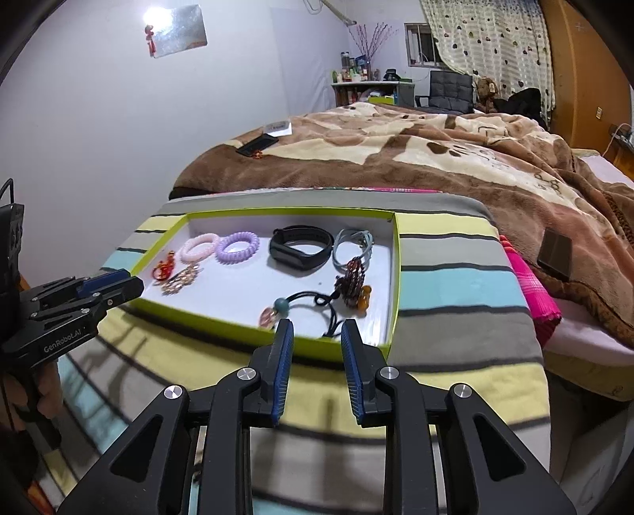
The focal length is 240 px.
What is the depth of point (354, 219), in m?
0.250
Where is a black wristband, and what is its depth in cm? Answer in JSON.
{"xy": [293, 258], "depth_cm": 22.5}
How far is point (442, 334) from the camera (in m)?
0.159
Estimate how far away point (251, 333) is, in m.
0.158
